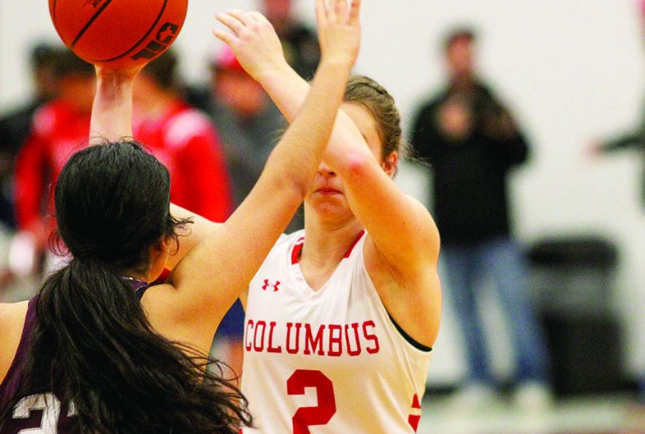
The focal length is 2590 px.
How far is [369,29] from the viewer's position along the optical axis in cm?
2055

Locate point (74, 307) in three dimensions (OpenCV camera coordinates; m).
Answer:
(-0.45, 0.16, 4.71)

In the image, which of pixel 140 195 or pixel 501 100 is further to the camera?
pixel 501 100

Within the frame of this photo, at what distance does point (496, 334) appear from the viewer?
65.2ft

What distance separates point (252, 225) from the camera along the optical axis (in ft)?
15.9

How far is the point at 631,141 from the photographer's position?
60.7ft

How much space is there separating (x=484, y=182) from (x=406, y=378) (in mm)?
12615

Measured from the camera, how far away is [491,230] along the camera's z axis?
18563 mm

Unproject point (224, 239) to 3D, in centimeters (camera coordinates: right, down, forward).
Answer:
(-18, 4, 486)

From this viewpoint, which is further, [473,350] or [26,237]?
[473,350]

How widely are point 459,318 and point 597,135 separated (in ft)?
7.01

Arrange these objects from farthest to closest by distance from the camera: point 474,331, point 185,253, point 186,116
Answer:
point 474,331 → point 186,116 → point 185,253

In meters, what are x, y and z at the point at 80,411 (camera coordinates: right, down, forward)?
(-0.43, 0.35, 4.62)

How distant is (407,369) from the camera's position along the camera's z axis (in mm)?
6057

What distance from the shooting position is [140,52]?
5.92 m

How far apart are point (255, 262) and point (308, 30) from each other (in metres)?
12.1

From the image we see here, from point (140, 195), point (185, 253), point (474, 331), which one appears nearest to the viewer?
point (140, 195)

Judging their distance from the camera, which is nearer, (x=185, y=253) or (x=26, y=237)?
(x=185, y=253)

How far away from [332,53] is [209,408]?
80 centimetres

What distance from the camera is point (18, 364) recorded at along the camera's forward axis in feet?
15.6

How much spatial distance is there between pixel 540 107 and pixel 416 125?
5.23ft

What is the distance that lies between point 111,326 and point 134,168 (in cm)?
32

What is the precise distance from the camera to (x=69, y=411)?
465 centimetres
